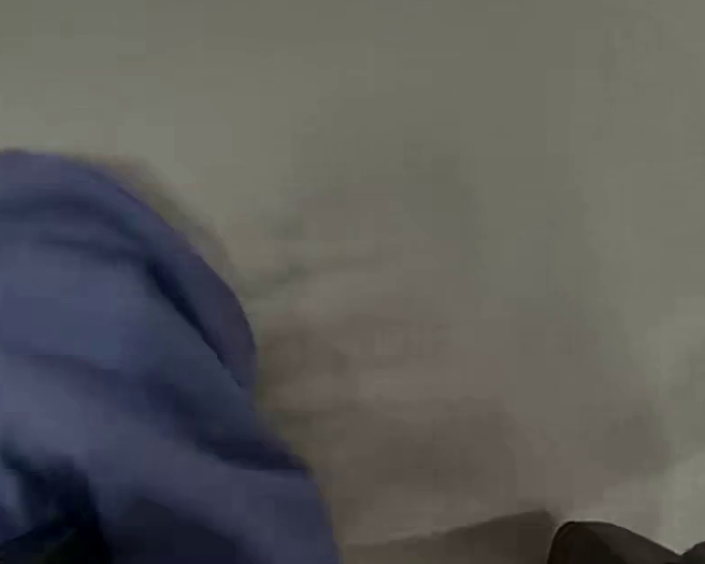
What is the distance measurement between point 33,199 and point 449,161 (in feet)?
0.38

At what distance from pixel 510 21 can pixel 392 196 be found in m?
0.10

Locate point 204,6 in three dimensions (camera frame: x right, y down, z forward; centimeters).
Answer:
(-5.3, -9.9, 16.1)

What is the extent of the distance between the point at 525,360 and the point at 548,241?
3.3cm

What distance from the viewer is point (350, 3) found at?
0.17 m

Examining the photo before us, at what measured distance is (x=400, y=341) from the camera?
11.2cm

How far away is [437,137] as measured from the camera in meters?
0.14

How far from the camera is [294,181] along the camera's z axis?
5.02 inches

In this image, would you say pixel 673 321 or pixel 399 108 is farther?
pixel 399 108

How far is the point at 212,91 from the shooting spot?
0.14 meters

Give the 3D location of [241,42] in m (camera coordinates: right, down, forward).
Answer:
(-0.036, -0.078, 0.152)

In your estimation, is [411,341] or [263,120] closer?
[411,341]

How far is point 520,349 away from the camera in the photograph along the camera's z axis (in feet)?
0.37

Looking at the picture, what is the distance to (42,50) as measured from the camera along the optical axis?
0.490 feet

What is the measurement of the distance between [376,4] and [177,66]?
0.07 meters

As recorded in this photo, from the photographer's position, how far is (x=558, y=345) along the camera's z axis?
0.11 meters

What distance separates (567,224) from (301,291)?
7.2cm

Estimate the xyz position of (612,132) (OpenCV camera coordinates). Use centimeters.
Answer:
(8.3, -4.8, 14.4)

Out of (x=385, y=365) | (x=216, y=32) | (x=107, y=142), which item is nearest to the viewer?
(x=385, y=365)

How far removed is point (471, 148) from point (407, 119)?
0.066 ft

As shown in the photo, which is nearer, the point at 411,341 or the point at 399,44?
the point at 411,341

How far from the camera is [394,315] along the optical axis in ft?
0.37

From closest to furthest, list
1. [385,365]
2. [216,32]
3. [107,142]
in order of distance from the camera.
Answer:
1. [385,365]
2. [107,142]
3. [216,32]
